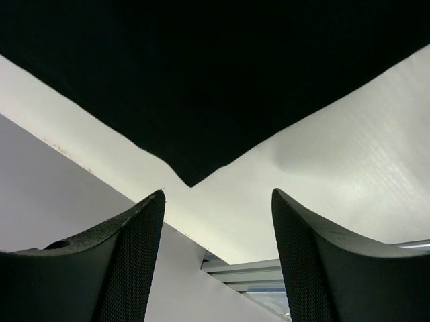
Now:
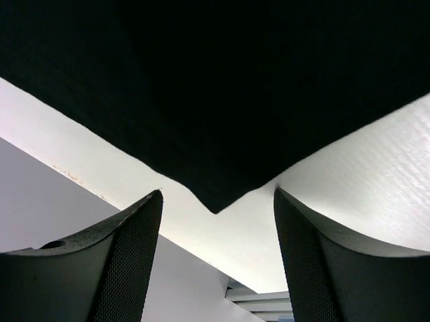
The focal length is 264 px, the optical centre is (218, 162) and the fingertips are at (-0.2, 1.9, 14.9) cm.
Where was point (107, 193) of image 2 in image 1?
[94, 166]
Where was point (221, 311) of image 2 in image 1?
[198, 285]
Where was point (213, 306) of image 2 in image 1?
[191, 280]
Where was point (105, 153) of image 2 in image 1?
[93, 129]
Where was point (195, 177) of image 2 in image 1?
[173, 154]
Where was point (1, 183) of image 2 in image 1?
out of view
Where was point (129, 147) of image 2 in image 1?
[116, 125]
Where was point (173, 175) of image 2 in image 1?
[154, 151]
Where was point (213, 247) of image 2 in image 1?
[190, 219]
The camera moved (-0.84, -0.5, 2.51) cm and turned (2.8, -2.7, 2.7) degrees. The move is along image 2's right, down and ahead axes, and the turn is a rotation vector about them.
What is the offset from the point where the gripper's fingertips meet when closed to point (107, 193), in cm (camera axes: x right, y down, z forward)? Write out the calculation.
Match in image 1: (94, 166)
Lens distortion: small
With the camera's turn undone = (94, 166) rotated by (-2.8, 2.7, -2.7) degrees = (109, 184)
Shift in y = 184 − 193 = -9 px, too small to triangulate
Depth by eye ≈ 21.4 cm
Right of the camera = (x − centre x) × depth ÷ focal length = (107 − 218) × 21.4 ÷ 264 = -9.0 cm
Down from the camera = (y − centre y) × depth ÷ focal length = (193 − 162) × 21.4 ÷ 264 = 2.5 cm
Offset = (right, down, depth) − fingertips = (-9.0, 2.5, 21.4) − (-0.2, 1.9, 14.9) = (-8.8, 0.6, 6.5) cm
Between the fingers? no
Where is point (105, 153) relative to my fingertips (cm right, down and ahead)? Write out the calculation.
Match in image 1: (93, 129)
Lens distortion: small
With the camera's turn undone = (93, 129) rotated by (-2.8, 2.7, -2.7) degrees = (107, 148)
Shift in y = 148 − 153 = -5 px, too small to triangulate
Depth by eye ≈ 17.3 cm
Right of the camera = (x − centre x) × depth ÷ focal length = (105 − 218) × 17.3 ÷ 264 = -7.4 cm
Down from the camera = (y − centre y) × depth ÷ focal length = (153 − 162) × 17.3 ÷ 264 = -0.6 cm
Offset = (right, down, depth) − fingertips = (-7.4, -0.6, 17.3) − (-0.2, 1.9, 14.9) = (-7.2, -2.5, 2.4) cm
Between the fingers? no
